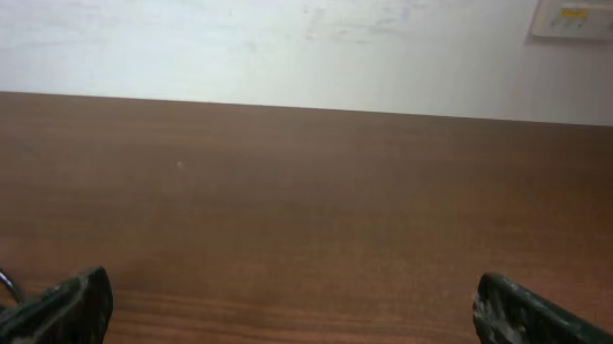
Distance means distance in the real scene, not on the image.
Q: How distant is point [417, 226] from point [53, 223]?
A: approx. 35.6 centimeters
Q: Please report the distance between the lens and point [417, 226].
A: approx. 38.5 centimeters
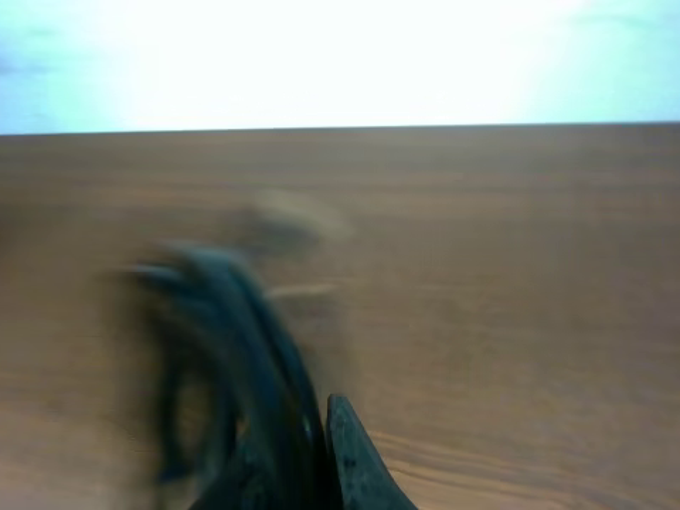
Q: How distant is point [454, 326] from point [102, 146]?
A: approx. 59.4 centimeters
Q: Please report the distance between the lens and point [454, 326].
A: approx. 44.7 centimeters
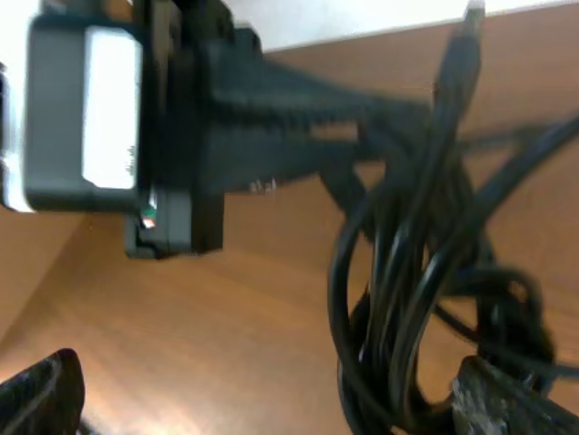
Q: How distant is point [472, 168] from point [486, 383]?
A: approx. 46.1 centimeters
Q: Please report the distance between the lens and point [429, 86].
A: approx. 61.7 centimeters
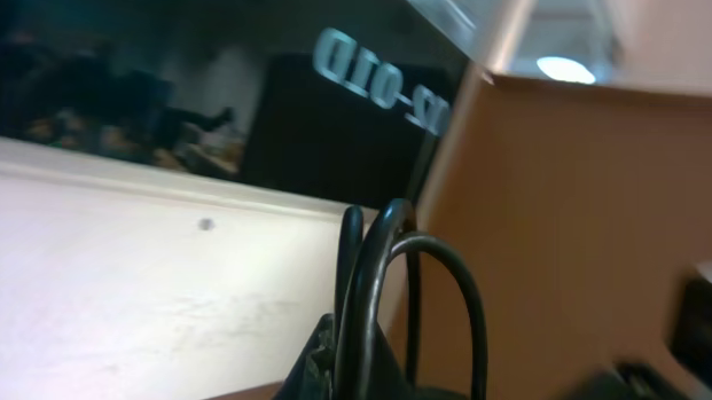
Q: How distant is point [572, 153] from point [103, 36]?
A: approx. 82.9 centimeters
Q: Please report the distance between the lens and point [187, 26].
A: approx. 50.3 centimeters
